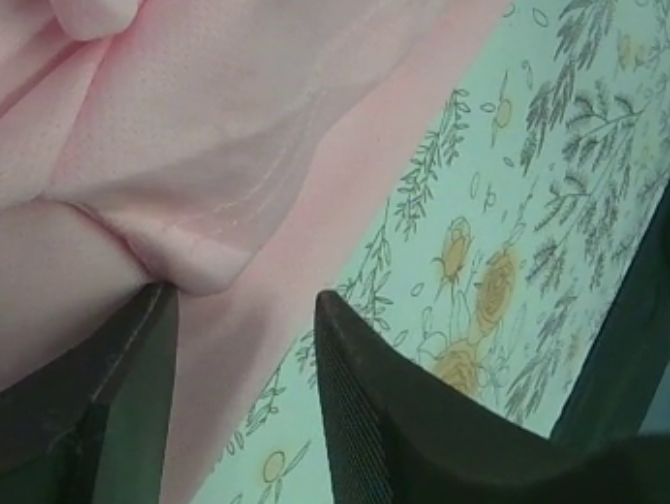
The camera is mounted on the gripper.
Has the spot at (388, 373) got more than 2 inches of space between it and the camera? Return a boolean.
true
Where along the depth axis is the spot at (57, 107), counting from the camera, in inches? Just the number.
4.6
Between the spot at (390, 183) and the spot at (167, 340), what's closest to the camera?
spot at (167, 340)
How much distance separates the camera from the spot at (585, 105), in inches? Just the number.
11.8
